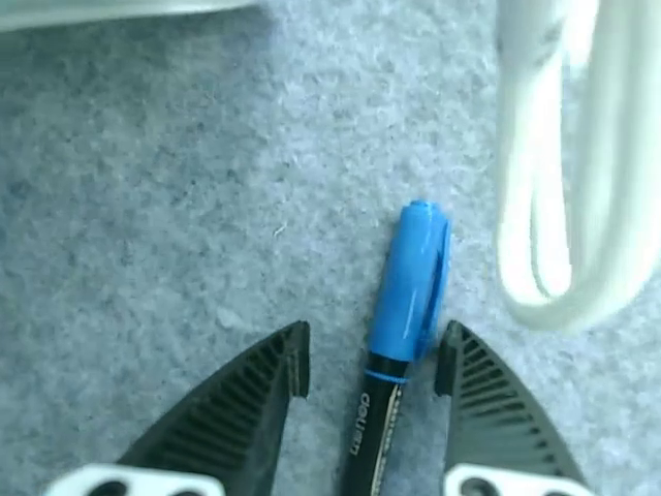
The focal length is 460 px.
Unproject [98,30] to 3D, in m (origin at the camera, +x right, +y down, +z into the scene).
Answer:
(-0.076, -0.068, 0.146)

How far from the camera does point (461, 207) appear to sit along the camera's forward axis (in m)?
0.133

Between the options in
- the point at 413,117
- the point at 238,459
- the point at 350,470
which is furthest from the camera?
the point at 413,117

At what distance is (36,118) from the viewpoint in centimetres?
14.5

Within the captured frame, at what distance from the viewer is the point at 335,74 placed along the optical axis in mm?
140

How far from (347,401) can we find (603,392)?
68mm

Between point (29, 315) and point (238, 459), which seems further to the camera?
point (29, 315)

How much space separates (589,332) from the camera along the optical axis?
127mm

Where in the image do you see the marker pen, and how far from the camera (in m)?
(413, 273), 0.118 m

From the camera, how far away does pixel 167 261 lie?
0.448 feet

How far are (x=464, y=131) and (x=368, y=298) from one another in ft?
0.182

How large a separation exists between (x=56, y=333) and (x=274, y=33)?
0.360 ft

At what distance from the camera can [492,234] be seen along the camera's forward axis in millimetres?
131

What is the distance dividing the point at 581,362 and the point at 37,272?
15.7cm

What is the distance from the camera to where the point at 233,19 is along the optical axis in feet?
0.472

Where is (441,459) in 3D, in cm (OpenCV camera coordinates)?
(2.6, 5.6, 12.5)

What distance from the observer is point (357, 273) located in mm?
133

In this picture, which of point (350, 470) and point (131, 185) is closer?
point (350, 470)
